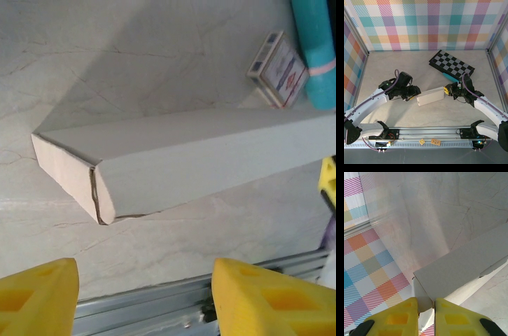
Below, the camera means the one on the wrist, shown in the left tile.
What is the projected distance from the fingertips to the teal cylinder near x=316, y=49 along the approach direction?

29.6 cm.

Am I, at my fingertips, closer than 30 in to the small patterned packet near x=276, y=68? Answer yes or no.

Yes.

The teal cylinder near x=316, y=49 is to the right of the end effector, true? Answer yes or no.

Yes.

